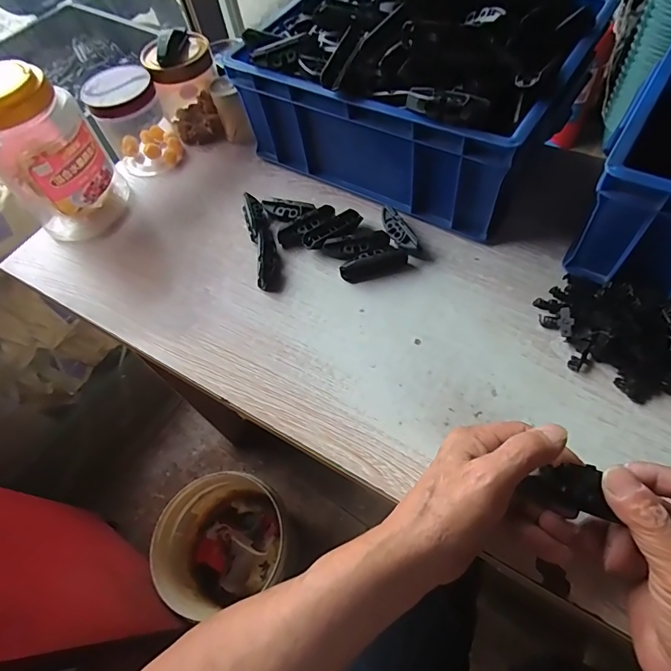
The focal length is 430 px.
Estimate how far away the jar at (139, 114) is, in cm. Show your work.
Endpoints: (107, 69), (156, 175)
True span ≈ 15.3 cm
Span in pixels = √((156 − 107)² + (175 − 69)²) = 117 px
Depth = focal length × true span ÷ span in pixels = 430 × 15.3 ÷ 117 = 56.2 cm
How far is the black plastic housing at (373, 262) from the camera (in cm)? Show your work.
Endpoints: (339, 273), (408, 255)
True span ≈ 7.6 cm
Span in pixels = √((408 − 339)² + (273 − 255)²) = 71 px
Depth = focal length × true span ÷ span in pixels = 430 × 7.6 ÷ 71 = 46.0 cm
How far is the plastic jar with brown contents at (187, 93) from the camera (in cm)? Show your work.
Endpoints: (164, 30), (215, 142)
True span ≈ 16.4 cm
Span in pixels = √((215 − 164)² + (142 − 30)²) = 123 px
Depth = focal length × true span ÷ span in pixels = 430 × 16.4 ÷ 123 = 57.3 cm
